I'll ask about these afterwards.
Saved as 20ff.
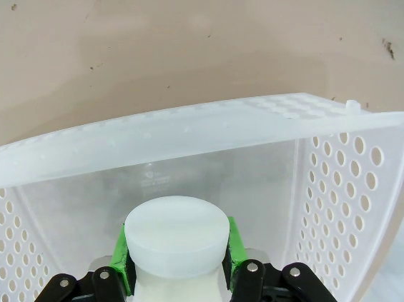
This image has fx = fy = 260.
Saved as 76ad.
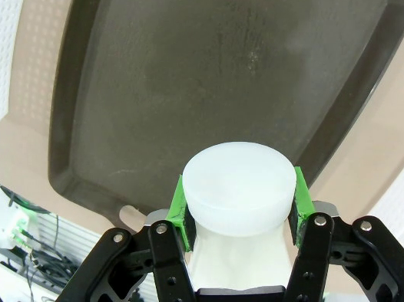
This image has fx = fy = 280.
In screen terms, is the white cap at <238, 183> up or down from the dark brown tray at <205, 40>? down
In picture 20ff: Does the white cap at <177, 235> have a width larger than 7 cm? no
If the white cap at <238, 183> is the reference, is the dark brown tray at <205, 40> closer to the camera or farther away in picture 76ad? farther
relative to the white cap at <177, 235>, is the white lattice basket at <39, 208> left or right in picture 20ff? left
